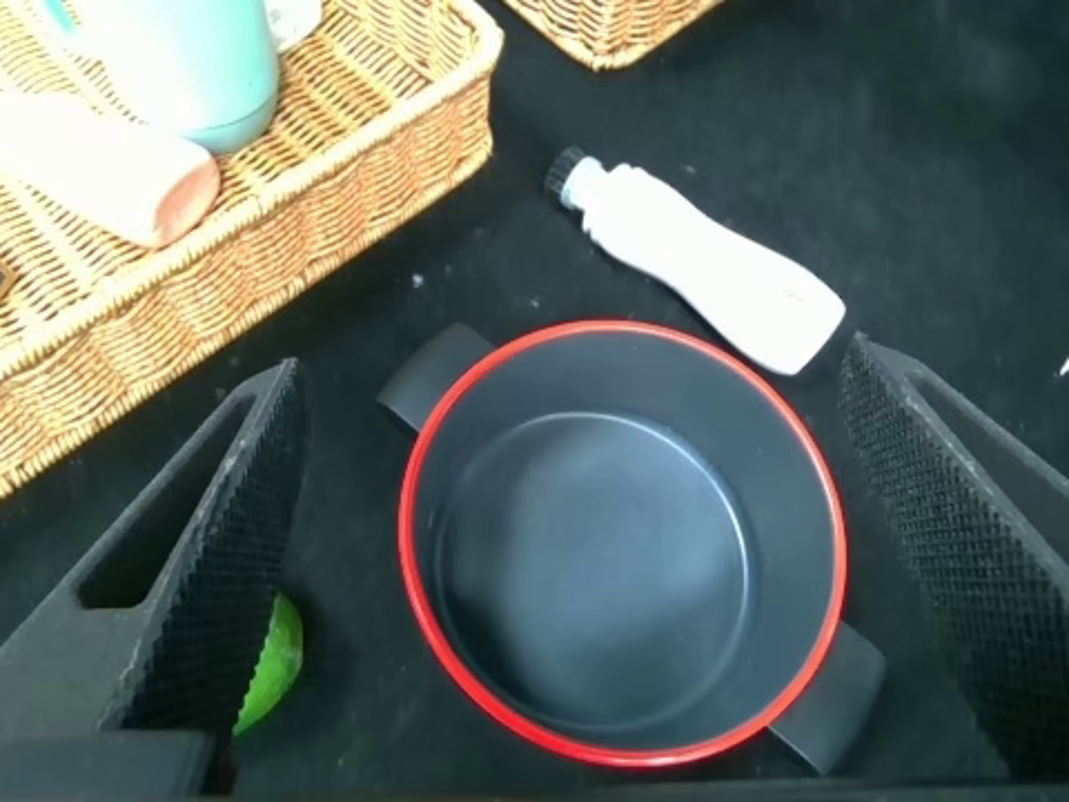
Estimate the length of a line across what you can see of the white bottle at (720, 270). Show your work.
Real size ≈ 15.0 cm
Edge pixels: (563, 153), (821, 346)
Apparent size = √((821 - 563)² + (346 - 153)²) = 322 px
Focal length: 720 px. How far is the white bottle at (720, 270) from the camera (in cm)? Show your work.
Depth = focal length · real size / apparent size = 720 · 15.0 / 322 = 33.5 cm
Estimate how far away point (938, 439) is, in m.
0.093
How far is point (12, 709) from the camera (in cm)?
6.4
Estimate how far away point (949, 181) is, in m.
0.393
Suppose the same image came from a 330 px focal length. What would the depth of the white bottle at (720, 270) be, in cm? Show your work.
Depth = focal length · real size / apparent size = 330 · 15.0 / 322 = 15.4 cm
